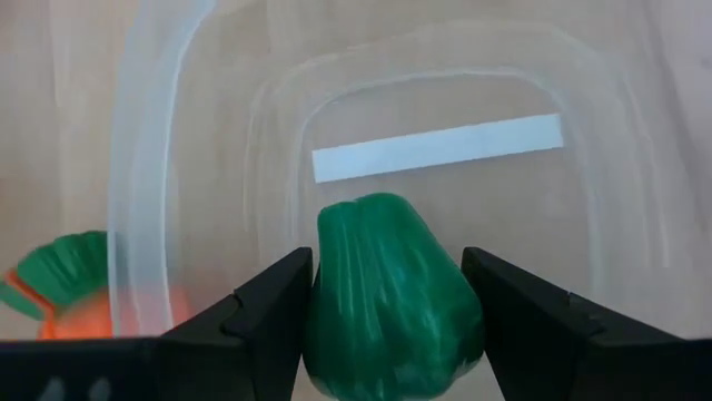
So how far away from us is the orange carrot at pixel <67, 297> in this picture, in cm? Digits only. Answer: 10.7
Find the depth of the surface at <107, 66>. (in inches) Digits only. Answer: 5.9
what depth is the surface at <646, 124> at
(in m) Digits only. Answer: 0.123
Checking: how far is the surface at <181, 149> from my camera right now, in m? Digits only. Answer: 0.143
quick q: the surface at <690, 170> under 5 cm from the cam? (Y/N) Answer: N
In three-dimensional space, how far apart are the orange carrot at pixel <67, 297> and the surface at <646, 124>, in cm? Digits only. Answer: 19.5
